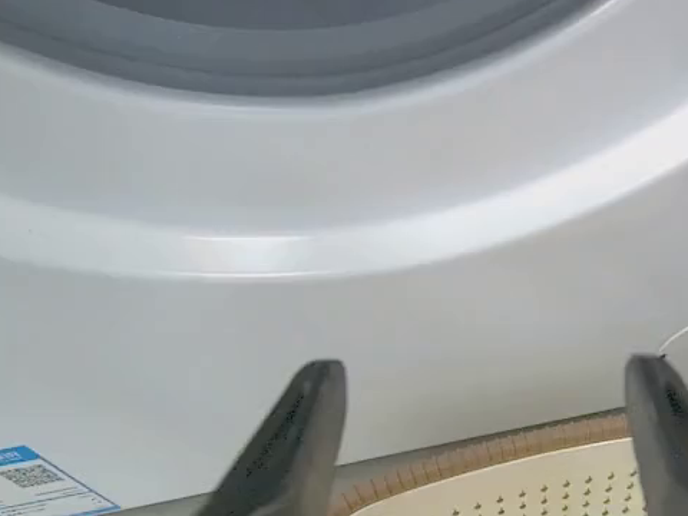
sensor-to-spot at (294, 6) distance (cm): 28.0
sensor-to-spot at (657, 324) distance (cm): 37.4
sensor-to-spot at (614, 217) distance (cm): 30.2
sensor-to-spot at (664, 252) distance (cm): 32.4
